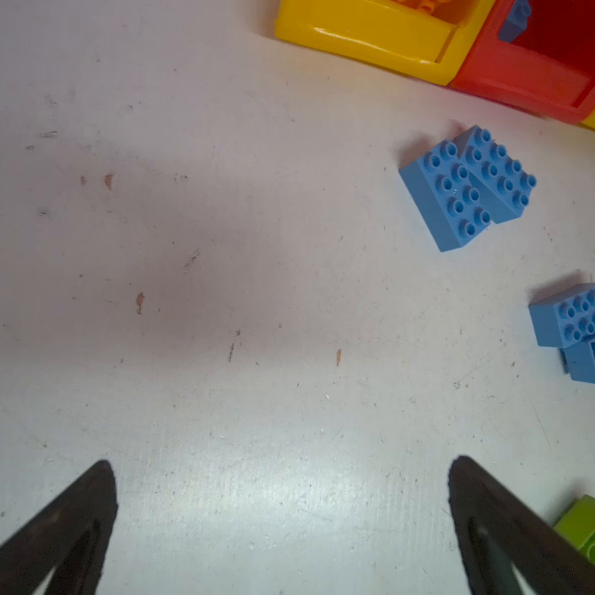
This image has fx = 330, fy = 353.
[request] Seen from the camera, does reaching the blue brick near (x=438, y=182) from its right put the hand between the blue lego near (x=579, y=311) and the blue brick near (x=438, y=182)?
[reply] yes
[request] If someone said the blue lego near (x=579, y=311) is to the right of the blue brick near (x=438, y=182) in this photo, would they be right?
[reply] yes
